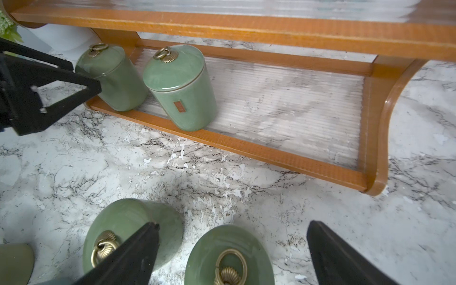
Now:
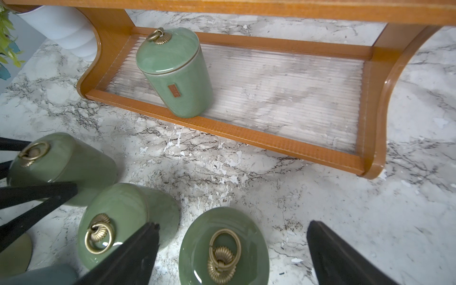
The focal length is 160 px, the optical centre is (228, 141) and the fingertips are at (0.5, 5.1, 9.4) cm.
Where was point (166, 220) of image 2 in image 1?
[170, 234]
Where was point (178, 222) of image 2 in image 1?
[182, 236]
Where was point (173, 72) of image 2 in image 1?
[179, 90]
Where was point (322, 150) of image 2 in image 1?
[324, 165]
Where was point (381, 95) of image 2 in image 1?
[382, 114]
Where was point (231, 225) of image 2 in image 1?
[235, 243]
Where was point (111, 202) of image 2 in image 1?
[117, 218]
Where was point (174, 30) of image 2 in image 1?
[180, 48]
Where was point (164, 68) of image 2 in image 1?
[171, 85]
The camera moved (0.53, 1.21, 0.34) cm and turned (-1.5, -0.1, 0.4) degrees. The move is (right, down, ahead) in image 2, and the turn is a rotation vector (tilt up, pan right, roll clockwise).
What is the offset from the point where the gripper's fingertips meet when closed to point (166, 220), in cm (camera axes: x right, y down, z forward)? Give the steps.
Match in image 1: (170, 234)
Lens distortion: small, but non-square pixels can throw off triangulation
Estimated depth ~ 18.4 cm
Right of the camera ~ -7.2 cm
Down from the camera ~ 8.5 cm
Offset = (right, down, depth) - fingertips = (-7.2, 8.5, 18.4) - (0.5, 5.1, 9.4) = (-7.7, 3.4, 9.0) cm
Between the fingers? no
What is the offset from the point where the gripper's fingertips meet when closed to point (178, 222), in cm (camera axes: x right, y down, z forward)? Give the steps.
Match in image 1: (182, 236)
Lens distortion: small
Without the rotation = (182, 236) rotated by (1.5, 0.1, -0.4) degrees = (184, 231)
Disparity in y = 231 - 222 = 9 px, too small to triangulate
Estimated depth ~ 21.9 cm
Right of the camera ~ -6.9 cm
Down from the camera ~ 10.4 cm
Offset = (right, down, depth) - fingertips = (-6.9, 10.4, 21.9) - (0.5, 5.1, 9.4) = (-7.4, 5.3, 12.5) cm
Between the fingers? no
